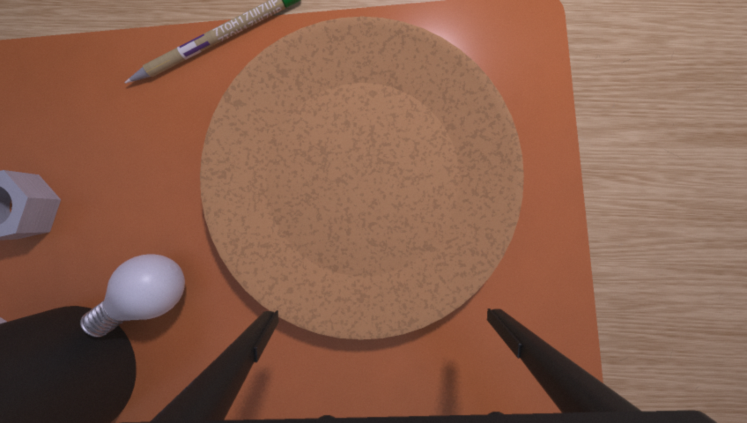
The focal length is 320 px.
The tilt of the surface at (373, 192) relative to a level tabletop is 0°.
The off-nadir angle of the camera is 1°.
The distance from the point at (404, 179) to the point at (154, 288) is 15.7 centimetres.
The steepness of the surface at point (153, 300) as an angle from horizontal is 46°.
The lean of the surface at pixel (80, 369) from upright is 0°.
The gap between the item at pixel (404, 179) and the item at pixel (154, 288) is 2.6 centimetres.
